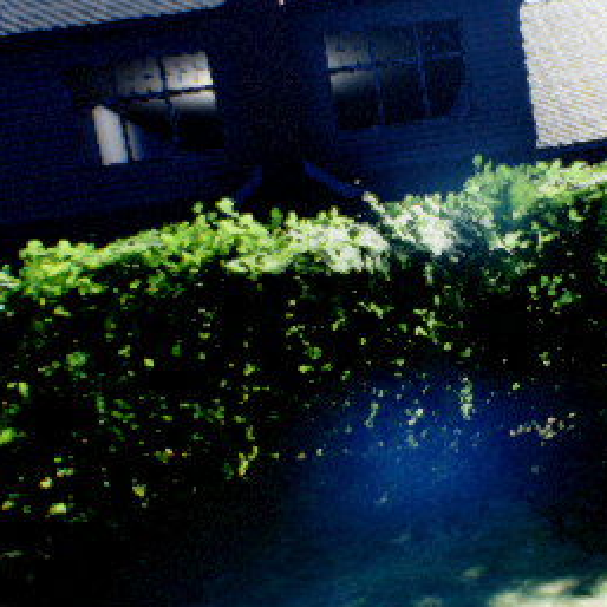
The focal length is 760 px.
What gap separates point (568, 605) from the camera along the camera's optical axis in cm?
365

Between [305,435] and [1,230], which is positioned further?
[1,230]

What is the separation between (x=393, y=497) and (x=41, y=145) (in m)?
12.5

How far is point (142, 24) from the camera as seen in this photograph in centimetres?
1517

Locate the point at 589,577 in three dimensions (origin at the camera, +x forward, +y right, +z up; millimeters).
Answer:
(3885, 1569, -1499)

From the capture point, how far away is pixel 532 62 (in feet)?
56.4

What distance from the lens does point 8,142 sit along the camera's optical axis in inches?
631

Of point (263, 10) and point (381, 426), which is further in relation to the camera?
point (263, 10)

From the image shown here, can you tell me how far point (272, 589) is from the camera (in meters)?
4.84

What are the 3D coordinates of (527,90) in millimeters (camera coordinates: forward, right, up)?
(14677, 4575, 4289)

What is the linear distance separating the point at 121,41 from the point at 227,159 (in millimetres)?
2971

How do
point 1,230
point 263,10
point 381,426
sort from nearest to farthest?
point 381,426 < point 263,10 < point 1,230

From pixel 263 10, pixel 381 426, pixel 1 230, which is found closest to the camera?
pixel 381 426

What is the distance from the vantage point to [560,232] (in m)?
5.60

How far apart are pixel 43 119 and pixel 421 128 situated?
7.30 metres

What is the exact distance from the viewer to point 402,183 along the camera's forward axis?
15.2 meters

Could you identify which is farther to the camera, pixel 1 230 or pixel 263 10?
pixel 1 230

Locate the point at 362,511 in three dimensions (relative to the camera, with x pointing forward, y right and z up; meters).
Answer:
(5.82, 0.50, -1.60)

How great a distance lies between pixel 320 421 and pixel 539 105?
12.3 meters

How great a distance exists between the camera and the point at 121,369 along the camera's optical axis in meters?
5.97

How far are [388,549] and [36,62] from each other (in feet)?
45.0

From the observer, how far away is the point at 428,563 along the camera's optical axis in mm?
4572

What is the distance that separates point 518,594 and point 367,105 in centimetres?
2233
